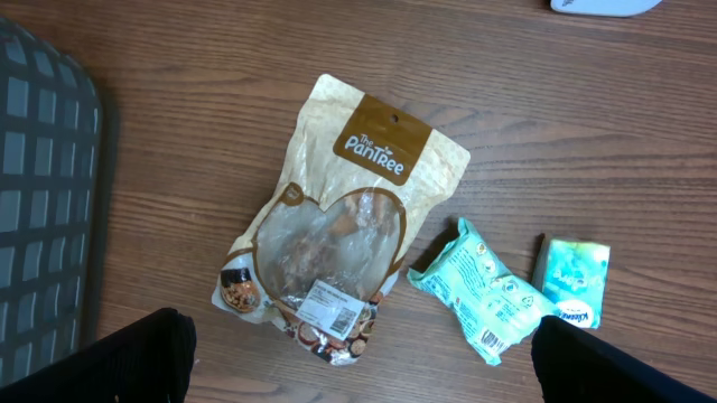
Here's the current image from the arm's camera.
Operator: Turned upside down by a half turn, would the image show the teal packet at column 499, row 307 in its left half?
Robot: Yes
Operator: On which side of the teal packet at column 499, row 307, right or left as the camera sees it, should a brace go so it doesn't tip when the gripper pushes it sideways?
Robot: Right
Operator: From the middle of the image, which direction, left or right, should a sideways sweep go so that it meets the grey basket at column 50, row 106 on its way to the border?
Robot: Left
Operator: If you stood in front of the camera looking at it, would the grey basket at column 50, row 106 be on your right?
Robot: Yes
